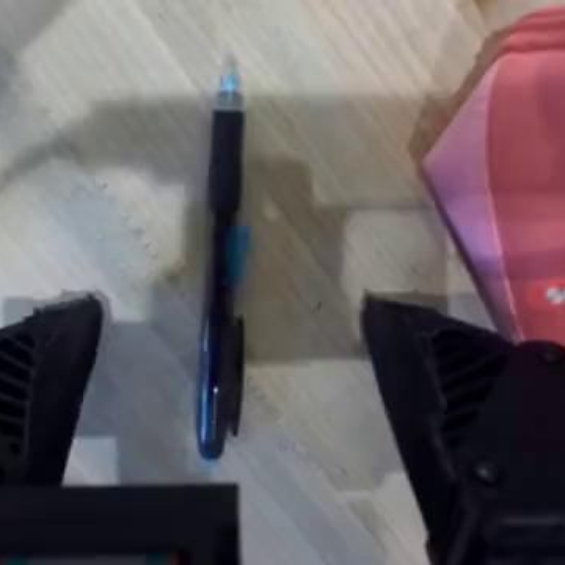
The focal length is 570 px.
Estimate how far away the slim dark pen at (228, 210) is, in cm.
20.7
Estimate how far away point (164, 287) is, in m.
0.21
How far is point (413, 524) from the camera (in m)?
0.23
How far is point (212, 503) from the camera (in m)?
0.10
